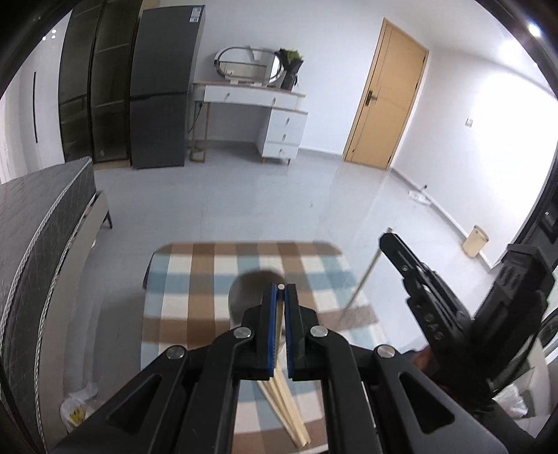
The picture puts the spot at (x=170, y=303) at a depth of 433 mm.
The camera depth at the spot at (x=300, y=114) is 1637 mm.
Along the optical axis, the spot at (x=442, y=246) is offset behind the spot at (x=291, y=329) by 1521 mm.
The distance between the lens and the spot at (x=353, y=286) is 590 mm.
